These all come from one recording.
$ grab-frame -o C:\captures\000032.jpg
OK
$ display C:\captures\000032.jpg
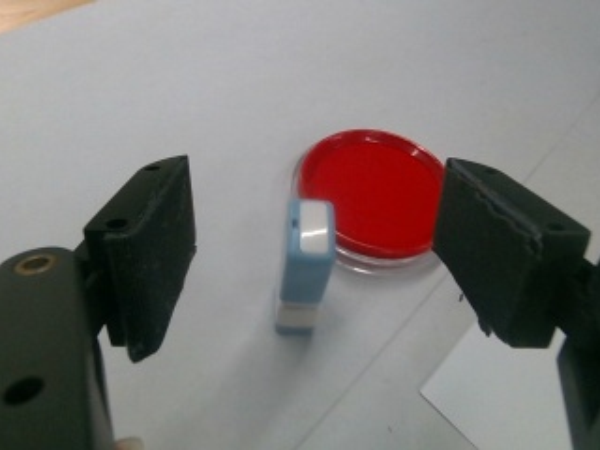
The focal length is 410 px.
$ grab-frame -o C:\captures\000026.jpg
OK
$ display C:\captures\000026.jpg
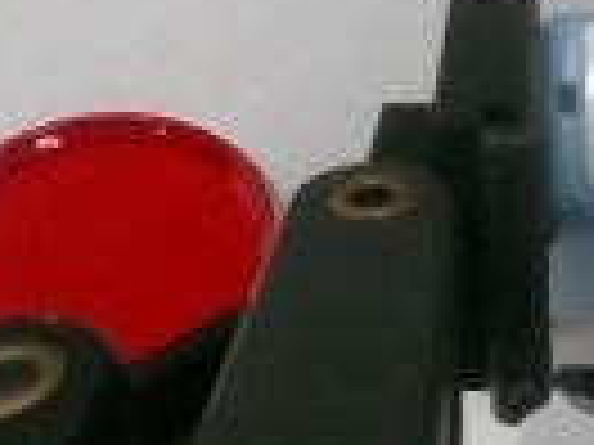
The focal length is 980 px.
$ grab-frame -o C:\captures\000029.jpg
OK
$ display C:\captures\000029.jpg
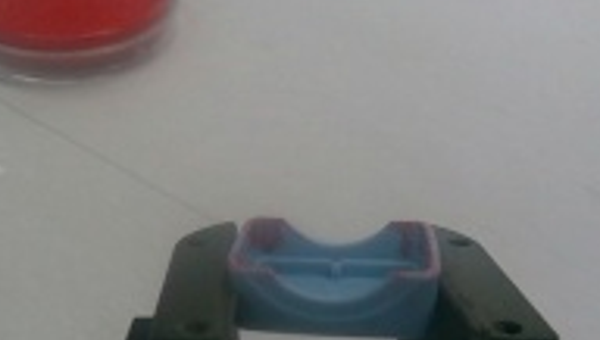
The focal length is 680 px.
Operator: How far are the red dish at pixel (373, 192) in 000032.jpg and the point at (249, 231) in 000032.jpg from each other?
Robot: 6.1 cm
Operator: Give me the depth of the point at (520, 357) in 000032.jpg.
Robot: 16.7 cm or so.
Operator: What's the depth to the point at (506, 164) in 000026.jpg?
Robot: Roughly 8.4 cm from the viewpoint.
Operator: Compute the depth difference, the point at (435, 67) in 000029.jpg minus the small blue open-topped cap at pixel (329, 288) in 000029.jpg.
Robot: My estimate is 19.1 cm.
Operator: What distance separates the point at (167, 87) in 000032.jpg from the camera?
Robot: Somewhere near 23.9 cm.
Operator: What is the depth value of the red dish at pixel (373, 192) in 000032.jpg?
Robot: 19.3 cm or so.
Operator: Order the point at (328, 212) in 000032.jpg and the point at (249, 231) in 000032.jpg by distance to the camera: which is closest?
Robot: Looks like the point at (328, 212) in 000032.jpg.
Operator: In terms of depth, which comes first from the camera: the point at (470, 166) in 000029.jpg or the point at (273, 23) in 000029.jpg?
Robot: Going with the point at (470, 166) in 000029.jpg.
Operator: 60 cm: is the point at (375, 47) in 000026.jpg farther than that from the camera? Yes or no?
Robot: No
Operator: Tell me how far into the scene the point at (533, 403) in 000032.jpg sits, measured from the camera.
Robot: About 15.6 cm from the camera.
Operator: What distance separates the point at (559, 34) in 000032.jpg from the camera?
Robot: 32.5 cm.
